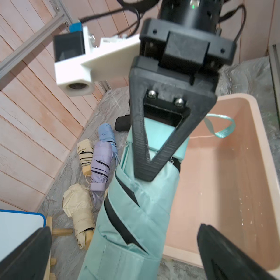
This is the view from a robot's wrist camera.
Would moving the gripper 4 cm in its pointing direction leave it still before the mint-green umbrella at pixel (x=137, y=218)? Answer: nope
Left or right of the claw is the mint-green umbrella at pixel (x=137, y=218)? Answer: Right!
